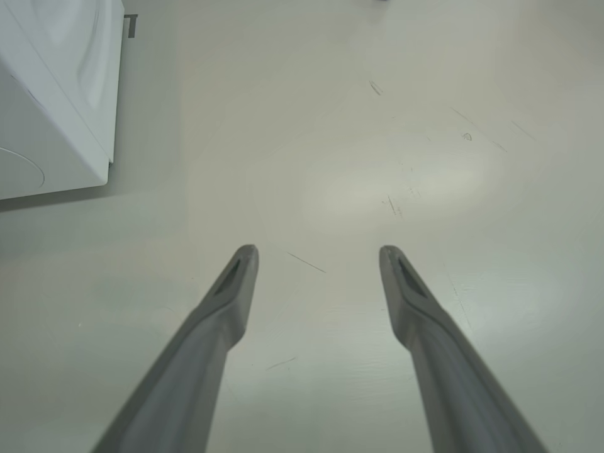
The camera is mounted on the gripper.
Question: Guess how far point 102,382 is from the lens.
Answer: I'd say 321 mm.

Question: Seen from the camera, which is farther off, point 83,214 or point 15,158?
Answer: Point 83,214, it's more distant.

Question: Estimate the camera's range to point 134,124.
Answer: About 485 mm.

